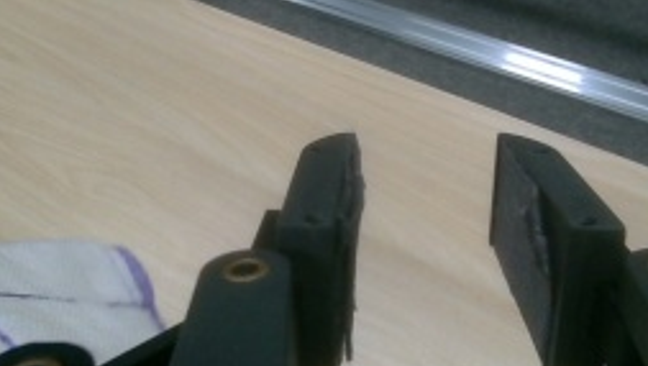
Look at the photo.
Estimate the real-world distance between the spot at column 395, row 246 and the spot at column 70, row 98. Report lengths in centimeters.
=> 26.1 centimeters.
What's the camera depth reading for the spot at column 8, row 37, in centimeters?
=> 45.7 centimeters.
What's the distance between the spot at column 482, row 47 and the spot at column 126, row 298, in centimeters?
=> 101.2 centimeters.
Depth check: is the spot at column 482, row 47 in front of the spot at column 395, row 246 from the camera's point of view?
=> No.
